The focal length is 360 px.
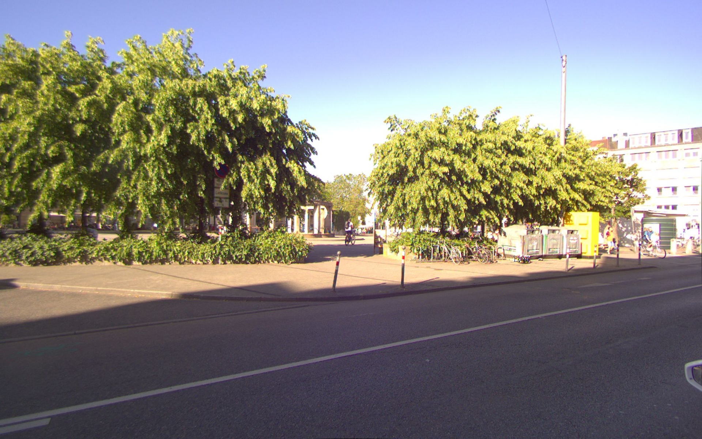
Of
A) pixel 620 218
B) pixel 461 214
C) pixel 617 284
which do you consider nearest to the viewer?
pixel 617 284

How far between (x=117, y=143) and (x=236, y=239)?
485 cm

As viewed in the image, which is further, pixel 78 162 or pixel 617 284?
pixel 78 162

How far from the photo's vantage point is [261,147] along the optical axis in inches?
538

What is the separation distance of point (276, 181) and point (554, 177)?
14.3 meters

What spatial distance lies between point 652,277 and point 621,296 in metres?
4.92

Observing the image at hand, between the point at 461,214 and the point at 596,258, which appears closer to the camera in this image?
the point at 461,214

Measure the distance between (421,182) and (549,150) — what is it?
29.5 ft

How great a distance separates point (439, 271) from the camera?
1220cm

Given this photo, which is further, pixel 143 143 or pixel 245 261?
pixel 245 261

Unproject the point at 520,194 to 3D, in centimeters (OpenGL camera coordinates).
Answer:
(867, 137, -1866)

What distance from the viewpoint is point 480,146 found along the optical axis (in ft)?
55.3

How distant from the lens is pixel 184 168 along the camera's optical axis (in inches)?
488

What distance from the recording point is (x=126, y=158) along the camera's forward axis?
11.5 meters

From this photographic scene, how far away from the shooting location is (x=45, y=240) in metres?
11.9

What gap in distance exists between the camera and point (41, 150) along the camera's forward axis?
37.1 ft

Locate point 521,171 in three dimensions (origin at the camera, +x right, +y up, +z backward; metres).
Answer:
(8.59, 2.51, -18.36)

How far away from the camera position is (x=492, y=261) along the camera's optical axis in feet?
50.7

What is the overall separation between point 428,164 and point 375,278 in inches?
281

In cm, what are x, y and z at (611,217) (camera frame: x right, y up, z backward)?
(2239, 37, -3132)

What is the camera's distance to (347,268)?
1236 cm

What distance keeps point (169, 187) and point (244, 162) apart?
274 centimetres

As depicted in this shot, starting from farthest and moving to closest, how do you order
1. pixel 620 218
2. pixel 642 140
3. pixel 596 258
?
pixel 642 140 → pixel 620 218 → pixel 596 258
